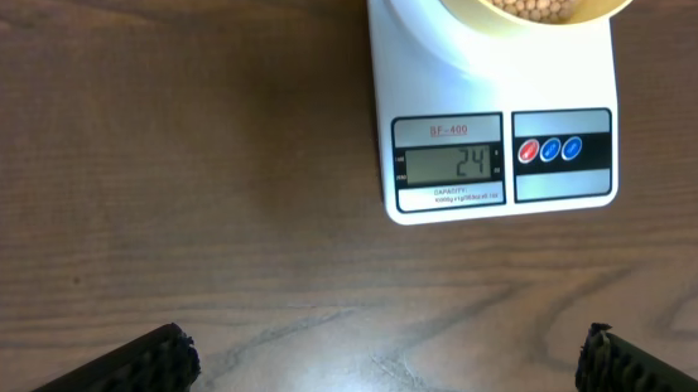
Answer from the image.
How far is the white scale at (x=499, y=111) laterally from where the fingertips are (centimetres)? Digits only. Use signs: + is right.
+6.4

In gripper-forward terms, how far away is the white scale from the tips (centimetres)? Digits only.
17.5

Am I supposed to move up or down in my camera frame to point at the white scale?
up

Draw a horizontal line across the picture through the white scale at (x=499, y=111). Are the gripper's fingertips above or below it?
below

